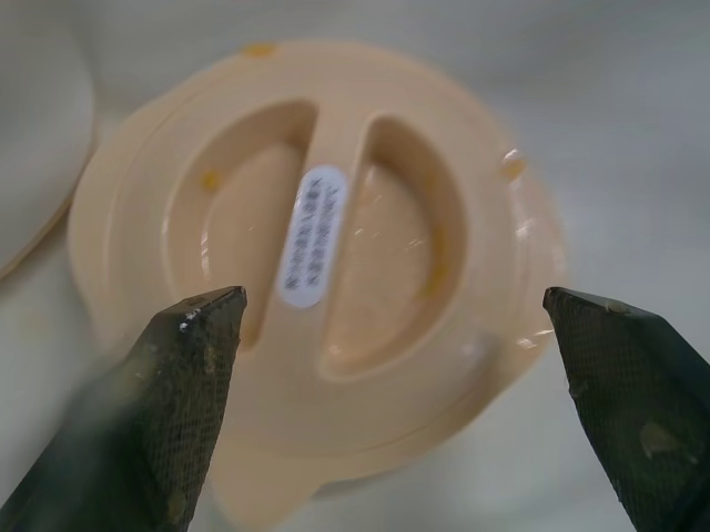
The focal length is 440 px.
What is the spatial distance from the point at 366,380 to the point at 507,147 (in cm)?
7.5

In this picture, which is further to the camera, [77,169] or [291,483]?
[77,169]

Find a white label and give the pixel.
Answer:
[312, 235]

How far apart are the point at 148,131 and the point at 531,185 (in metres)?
0.11

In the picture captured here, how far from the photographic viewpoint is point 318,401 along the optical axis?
10.9 centimetres

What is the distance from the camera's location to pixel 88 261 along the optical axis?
0.390 ft

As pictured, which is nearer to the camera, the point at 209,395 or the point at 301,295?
the point at 209,395

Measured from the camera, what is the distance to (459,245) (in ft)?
0.39

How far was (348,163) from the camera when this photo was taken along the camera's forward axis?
0.12 metres

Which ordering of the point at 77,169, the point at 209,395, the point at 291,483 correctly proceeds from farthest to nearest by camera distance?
the point at 77,169 → the point at 291,483 → the point at 209,395

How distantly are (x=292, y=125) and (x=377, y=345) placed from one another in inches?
2.70

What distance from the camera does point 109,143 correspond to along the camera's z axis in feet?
0.42

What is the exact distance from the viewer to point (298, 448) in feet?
0.35

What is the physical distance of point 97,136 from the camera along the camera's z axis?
0.14 meters

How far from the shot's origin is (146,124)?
12.7 centimetres

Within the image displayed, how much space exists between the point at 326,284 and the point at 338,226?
1.6cm

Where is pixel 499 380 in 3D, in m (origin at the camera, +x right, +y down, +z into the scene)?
(0.037, 0.029, 0.110)

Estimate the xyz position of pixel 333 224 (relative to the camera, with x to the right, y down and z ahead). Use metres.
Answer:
(-0.006, -0.011, 0.114)
